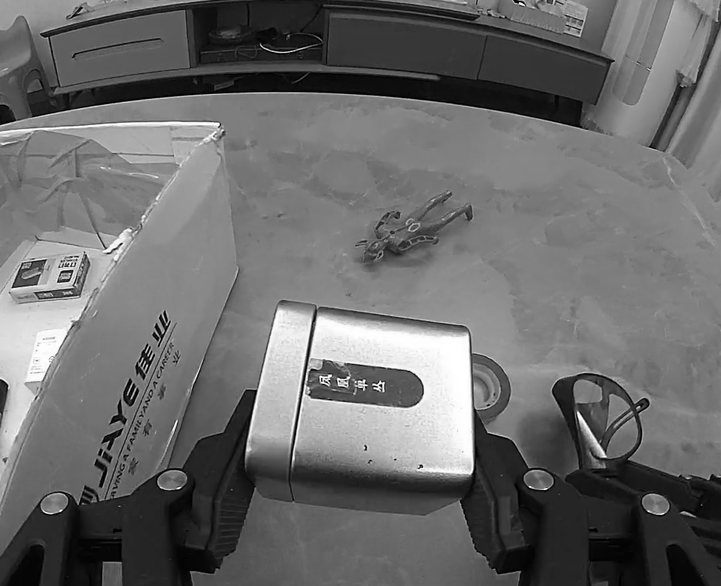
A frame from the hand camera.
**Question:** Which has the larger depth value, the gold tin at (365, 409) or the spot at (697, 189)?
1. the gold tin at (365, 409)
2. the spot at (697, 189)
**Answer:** 2

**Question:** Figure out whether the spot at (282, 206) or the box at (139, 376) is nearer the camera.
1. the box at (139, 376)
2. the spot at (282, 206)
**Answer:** 1

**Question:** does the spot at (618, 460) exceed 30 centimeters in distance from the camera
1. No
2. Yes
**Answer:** 1

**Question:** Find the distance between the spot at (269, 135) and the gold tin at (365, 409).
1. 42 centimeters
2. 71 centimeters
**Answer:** 1

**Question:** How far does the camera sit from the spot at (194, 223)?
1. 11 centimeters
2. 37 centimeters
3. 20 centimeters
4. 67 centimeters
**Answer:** 3

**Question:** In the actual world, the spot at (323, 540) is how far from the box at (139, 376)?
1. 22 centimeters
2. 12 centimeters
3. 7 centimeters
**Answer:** 2

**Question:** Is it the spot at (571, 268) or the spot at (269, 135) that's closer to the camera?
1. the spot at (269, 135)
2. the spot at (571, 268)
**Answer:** 2

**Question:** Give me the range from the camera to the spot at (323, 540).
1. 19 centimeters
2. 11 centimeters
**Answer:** 1

